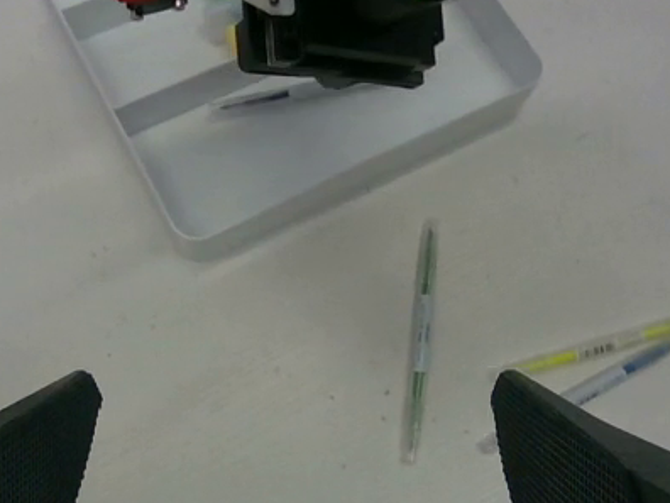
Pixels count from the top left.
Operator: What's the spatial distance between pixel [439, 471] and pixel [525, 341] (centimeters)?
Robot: 9.8
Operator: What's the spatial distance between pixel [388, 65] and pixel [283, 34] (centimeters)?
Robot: 6.4
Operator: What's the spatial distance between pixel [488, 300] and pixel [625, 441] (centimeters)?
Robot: 31.6
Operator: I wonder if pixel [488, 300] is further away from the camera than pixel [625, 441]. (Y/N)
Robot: Y
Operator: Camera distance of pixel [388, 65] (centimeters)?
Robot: 32.9
